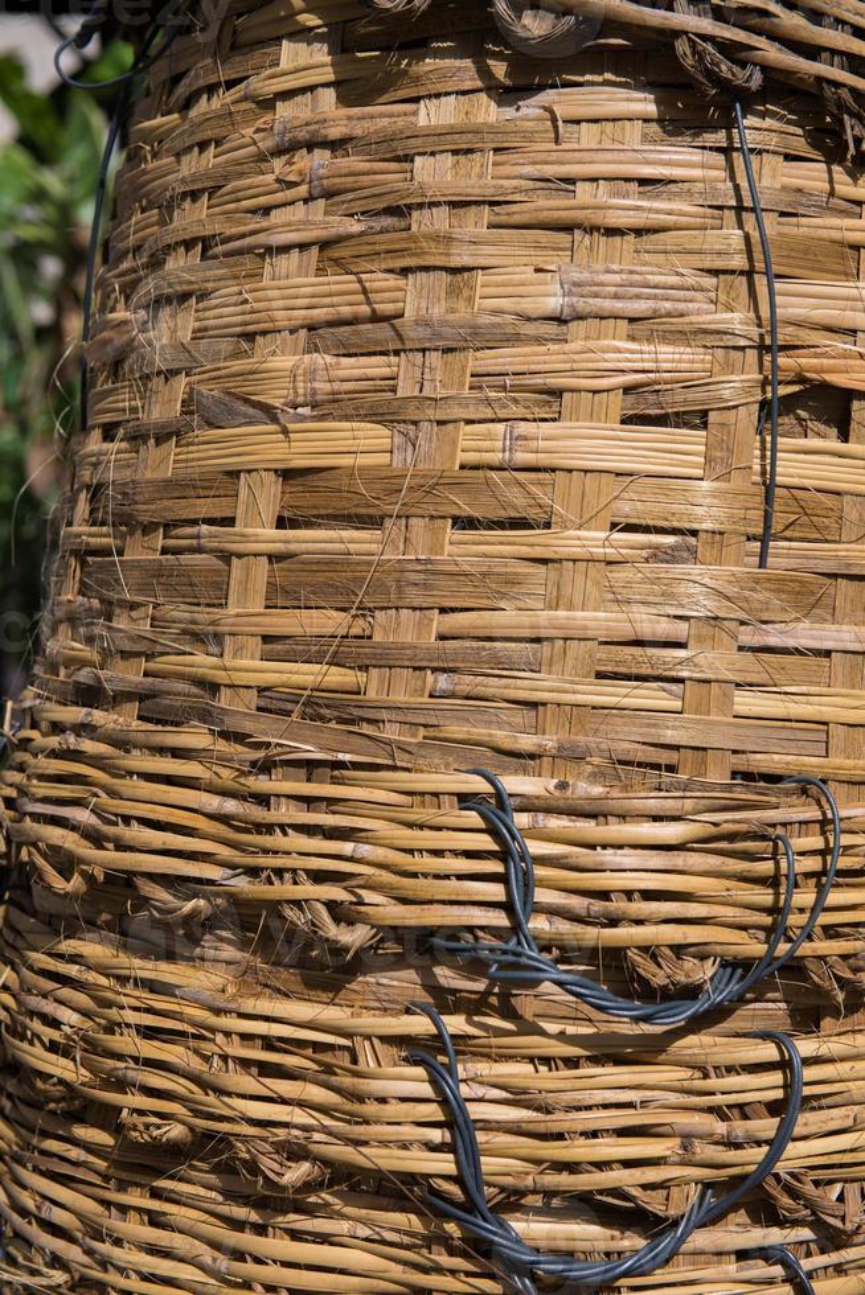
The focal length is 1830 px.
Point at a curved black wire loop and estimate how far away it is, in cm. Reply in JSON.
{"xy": [773, 341], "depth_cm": 58.4}
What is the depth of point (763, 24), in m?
0.583
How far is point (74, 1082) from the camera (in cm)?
61.0
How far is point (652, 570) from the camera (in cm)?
58.2
